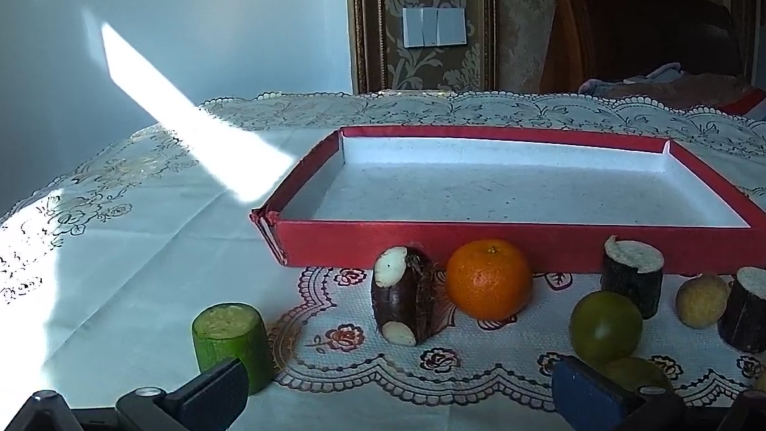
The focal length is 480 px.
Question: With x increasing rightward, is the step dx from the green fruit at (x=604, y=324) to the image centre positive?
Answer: no

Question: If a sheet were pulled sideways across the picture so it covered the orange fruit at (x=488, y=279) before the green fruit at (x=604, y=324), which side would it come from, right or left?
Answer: left

